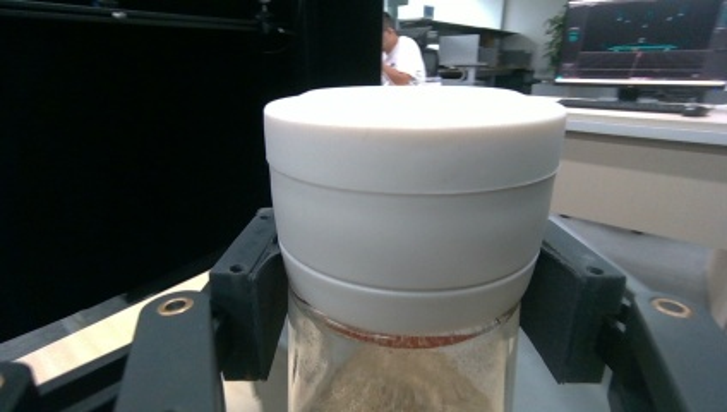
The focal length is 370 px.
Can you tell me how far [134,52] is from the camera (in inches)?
46.28

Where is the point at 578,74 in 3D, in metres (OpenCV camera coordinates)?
(1.157, -0.704, 1.988)

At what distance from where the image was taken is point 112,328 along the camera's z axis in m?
0.501

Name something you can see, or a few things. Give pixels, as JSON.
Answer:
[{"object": "white-lidded jar", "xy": [412, 224]}]

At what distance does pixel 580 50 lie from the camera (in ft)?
6.428

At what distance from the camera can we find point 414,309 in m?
0.068

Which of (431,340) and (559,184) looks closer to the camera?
(431,340)

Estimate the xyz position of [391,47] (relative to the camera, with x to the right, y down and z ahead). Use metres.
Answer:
(0.196, -1.080, 2.534)

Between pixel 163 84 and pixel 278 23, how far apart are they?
0.511 metres

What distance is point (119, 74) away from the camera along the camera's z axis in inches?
45.25

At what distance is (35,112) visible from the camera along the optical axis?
1.006 metres

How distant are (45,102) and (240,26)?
695mm

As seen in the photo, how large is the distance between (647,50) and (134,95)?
7.337ft

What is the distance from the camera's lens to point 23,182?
1.006 meters

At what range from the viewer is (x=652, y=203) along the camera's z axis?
1.507 meters

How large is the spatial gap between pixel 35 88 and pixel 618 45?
2.381 metres

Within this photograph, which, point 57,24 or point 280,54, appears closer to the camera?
point 57,24

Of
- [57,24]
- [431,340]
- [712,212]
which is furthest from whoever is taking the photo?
[712,212]
